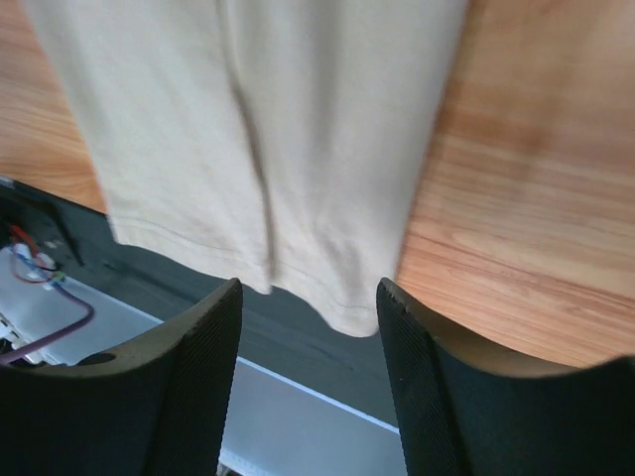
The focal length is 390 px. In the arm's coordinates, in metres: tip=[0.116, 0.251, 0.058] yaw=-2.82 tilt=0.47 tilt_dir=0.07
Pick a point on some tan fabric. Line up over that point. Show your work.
Tan fabric: at (256, 131)
Where the gripper would land: (356, 216)
Error right in the picture ~ -0.051 m
Error up in the picture ~ 0.032 m
Picture right, in the arm's axes = (cos(yaw), sin(yaw)) = (cos(-2.82), sin(-2.82)) = (-0.949, -0.316)
Picture up, in the arm's axes = (-sin(yaw), cos(yaw)) = (0.316, -0.949)
Move = error right * picture right + error up * picture up = -0.051 * (-0.949, -0.316) + 0.032 * (0.316, -0.949) = (0.059, -0.014) m
Goal = tip + move = (0.116, 0.251) + (0.059, -0.014) = (0.175, 0.237) m
Distance to move = sqrt(0.059**2 + (-0.014)**2) = 0.061 m
Lined up before moving (within 0.02 m)? 0.061 >= 0.02, so no
